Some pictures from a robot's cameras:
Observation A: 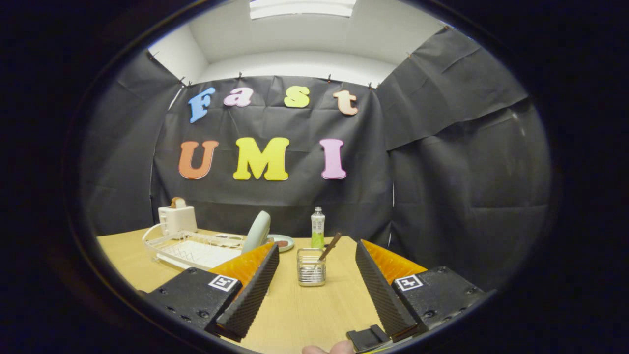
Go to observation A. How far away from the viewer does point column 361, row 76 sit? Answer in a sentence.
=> The camera is 1.193 m from point column 361, row 76.
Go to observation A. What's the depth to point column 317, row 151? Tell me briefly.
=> 1.043 m.
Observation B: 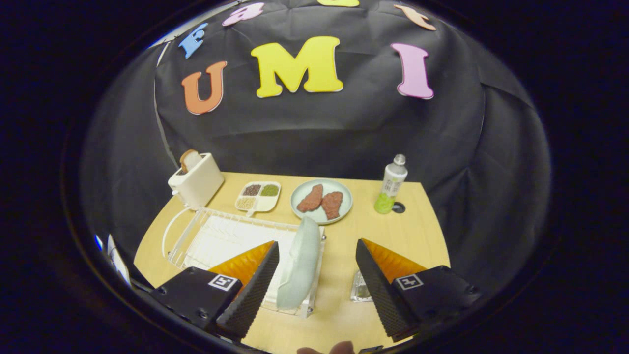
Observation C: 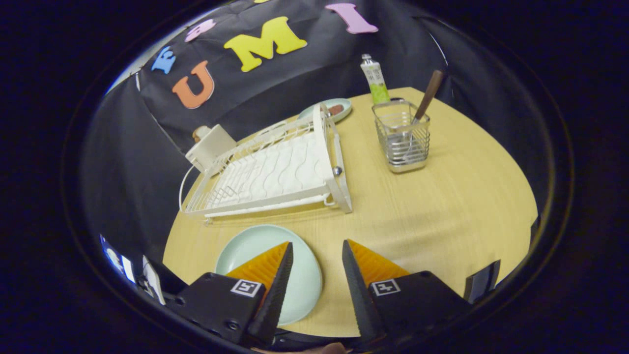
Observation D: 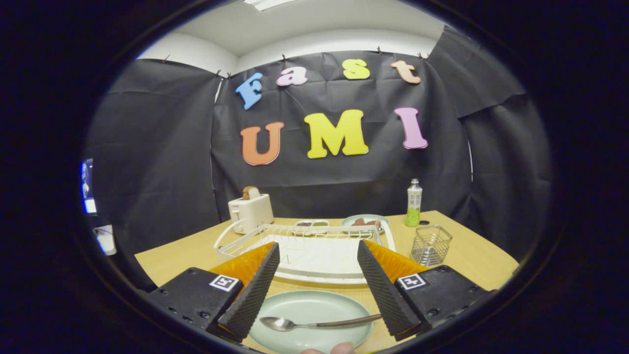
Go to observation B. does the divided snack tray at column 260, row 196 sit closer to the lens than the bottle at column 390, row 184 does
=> No.
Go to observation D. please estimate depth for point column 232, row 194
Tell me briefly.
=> 0.992 m or so.
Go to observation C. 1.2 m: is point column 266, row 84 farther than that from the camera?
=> No.
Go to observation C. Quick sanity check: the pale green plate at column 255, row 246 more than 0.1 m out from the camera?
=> Yes.
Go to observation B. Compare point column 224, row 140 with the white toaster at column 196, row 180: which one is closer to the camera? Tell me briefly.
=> Going with the white toaster at column 196, row 180.
